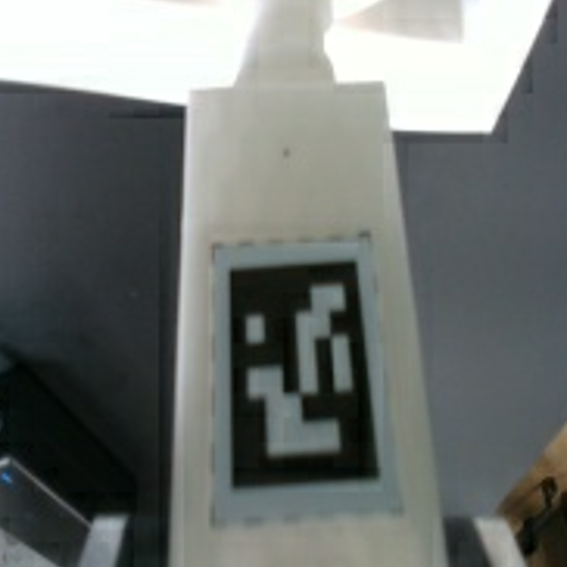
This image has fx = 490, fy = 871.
Input: what depth is the spot at pixel (1,316) at
Output: around 24.7 centimetres
Input: distance between the spot at pixel (38,232) and the spot at pixel (113,225)?
Output: around 3.4 centimetres
Input: I need to know: is the spot at pixel (546,281) nearer the camera than the spot at pixel (113,225) is?
Output: no
Input: How far into the scene is the spot at pixel (95,247), counting from the camera?
Output: around 22.6 centimetres
Input: Is the spot at pixel (38,232) more remote from the camera than the spot at pixel (222,70)?
Output: yes
Input: Please tell me the depth of the spot at pixel (565,135) as seen from the camera.
Output: around 21.1 centimetres
